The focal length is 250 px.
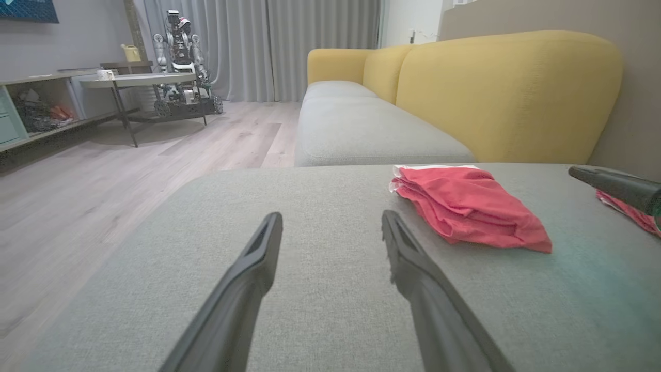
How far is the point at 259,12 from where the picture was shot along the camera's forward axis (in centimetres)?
325.6

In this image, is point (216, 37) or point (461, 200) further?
point (216, 37)

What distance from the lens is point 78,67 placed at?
7.150 feet

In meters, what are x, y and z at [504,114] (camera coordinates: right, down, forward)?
(0.498, -0.239, 0.712)

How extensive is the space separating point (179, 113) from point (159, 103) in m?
0.259

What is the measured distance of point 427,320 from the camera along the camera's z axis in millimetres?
67

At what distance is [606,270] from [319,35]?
394.1 centimetres

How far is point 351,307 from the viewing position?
9.75 inches

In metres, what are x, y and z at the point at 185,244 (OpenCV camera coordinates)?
(-0.190, 0.061, 0.324)

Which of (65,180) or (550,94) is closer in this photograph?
(550,94)

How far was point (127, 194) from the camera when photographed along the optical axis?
3.952ft

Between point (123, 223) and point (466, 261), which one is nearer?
point (466, 261)

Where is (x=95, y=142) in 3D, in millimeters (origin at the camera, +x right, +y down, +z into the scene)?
(-1870, -436, 1925)

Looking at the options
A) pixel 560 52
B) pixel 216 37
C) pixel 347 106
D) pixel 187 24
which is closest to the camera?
pixel 560 52

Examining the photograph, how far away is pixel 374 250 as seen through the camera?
1.005 feet

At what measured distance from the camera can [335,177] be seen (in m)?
0.489

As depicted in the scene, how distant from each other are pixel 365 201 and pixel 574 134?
721 millimetres

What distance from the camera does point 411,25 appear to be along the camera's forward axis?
220.6 centimetres

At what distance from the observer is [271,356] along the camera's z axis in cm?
21.3

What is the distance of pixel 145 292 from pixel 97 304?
0.051m

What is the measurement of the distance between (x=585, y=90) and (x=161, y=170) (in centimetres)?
186.7

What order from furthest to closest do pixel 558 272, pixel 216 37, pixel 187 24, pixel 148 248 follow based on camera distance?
pixel 216 37
pixel 187 24
pixel 148 248
pixel 558 272

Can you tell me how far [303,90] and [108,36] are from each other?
2.303 meters
